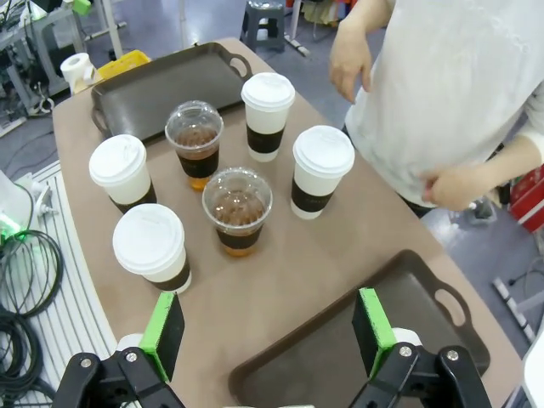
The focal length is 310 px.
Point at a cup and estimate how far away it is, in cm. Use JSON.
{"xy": [269, 93], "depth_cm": 47.8}
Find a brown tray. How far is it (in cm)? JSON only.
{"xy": [314, 367], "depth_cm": 42.9}
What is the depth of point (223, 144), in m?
0.632
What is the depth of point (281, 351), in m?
0.434
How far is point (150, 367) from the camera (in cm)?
8.1
